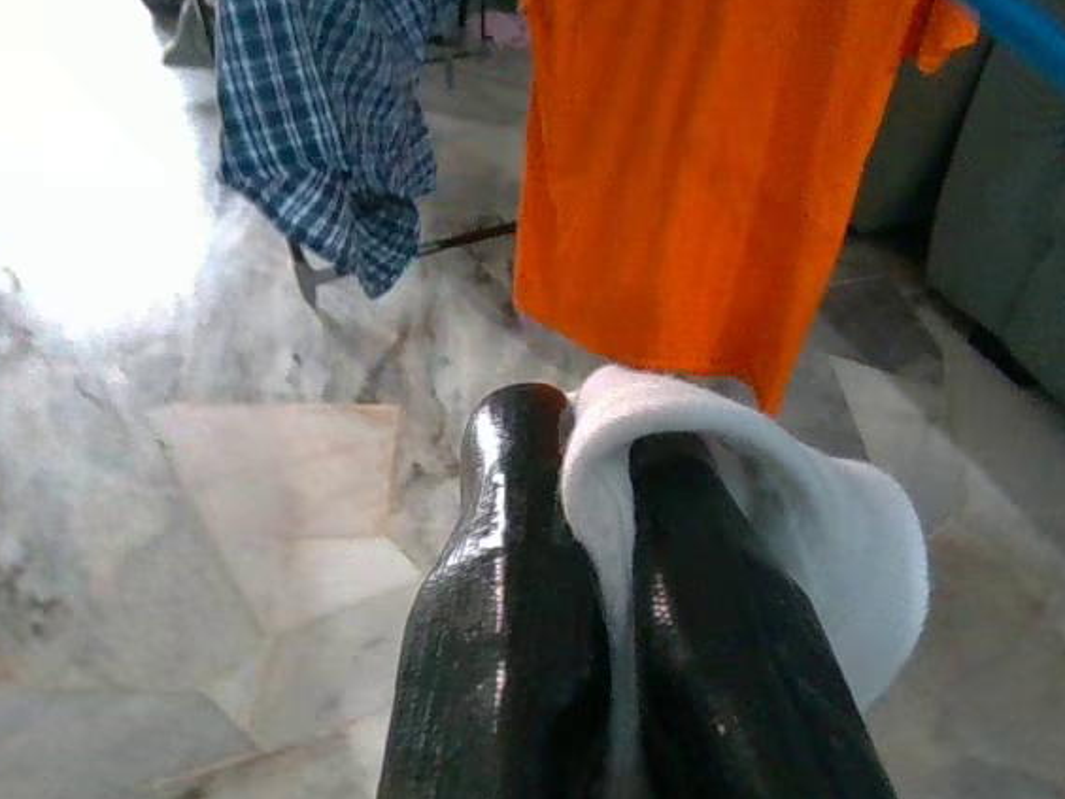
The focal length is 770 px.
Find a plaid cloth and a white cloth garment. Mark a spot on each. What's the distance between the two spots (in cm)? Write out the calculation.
Plaid cloth: at (327, 14), depth: about 59.1 cm
White cloth garment: at (835, 524), depth: about 7.7 cm
Difference across the image: about 35.4 cm
Depth difference = 59.1 - 7.7 = 51.4 cm
Distance = sqrt(difference across the image^2 + depth difference^2) = sqrt(35.4^2 + 51.4^2) = 62.4 cm
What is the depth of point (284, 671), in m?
0.778
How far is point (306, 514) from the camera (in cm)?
89.7
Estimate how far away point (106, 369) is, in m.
1.047
